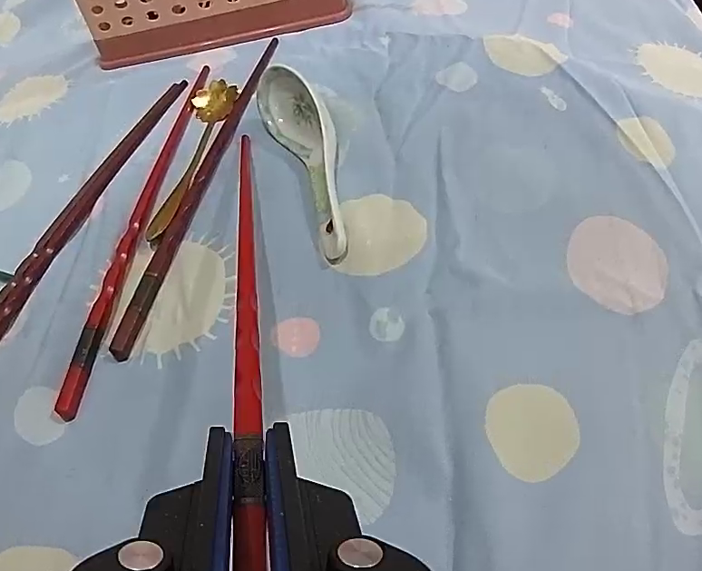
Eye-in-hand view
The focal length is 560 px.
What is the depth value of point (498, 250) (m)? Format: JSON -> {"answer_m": 0.225}
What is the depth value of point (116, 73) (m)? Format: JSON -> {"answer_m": 0.349}
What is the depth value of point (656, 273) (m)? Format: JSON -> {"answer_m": 0.209}
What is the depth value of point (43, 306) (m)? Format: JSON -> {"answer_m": 0.227}
